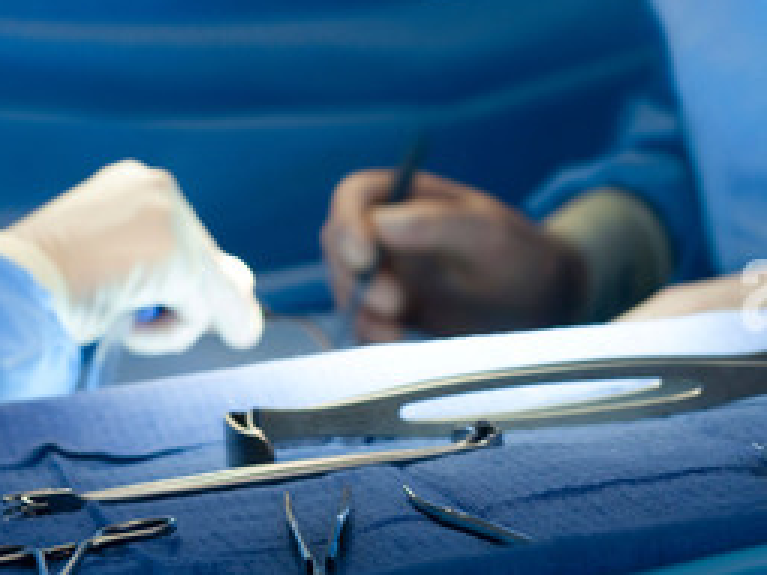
**Figure out the length of the stainless steel tool located at 239,480. (in centimetres)**
Around 19.5 cm long.

**Who's farther from the camera here, the surgical scissors located at 61,552 or the white latex glove located at 133,263?**
That would be the white latex glove.

